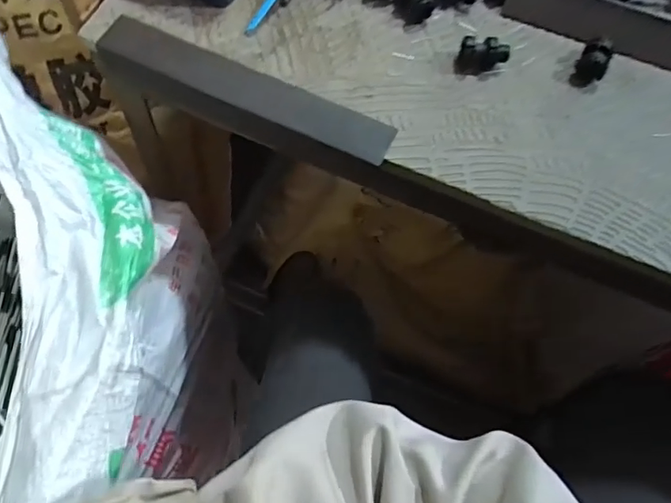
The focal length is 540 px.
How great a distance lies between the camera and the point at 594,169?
1.414 ft

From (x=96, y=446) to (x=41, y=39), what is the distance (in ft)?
1.72

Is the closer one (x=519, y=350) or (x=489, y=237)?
(x=489, y=237)

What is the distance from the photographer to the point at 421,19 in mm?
458

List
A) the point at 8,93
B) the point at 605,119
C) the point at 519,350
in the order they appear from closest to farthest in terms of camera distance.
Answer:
1. the point at 8,93
2. the point at 605,119
3. the point at 519,350

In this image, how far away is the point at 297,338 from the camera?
0.54m

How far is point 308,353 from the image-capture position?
0.53m

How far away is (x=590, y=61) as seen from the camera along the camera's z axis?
45.5cm

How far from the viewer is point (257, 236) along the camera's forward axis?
1.25 metres

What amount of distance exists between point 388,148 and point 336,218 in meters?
0.71

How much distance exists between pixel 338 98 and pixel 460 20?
0.14 m

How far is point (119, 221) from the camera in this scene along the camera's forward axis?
0.40 m

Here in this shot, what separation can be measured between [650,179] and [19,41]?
676 mm

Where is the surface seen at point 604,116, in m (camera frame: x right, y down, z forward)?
(0.221, -0.111, 0.457)

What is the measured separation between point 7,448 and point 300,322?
0.28 metres

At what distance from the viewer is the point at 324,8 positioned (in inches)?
18.06

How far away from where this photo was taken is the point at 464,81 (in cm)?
44.3

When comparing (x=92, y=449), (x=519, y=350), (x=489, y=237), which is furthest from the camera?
(x=519, y=350)

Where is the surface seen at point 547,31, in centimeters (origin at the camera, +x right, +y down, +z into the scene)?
(18.4, -19.1, 47.7)

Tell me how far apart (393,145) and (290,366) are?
0.796 ft

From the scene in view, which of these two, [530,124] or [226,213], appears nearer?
[530,124]

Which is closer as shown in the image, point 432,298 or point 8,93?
point 8,93

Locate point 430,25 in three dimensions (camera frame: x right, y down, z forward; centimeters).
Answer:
(8.1, -19.3, 46.4)
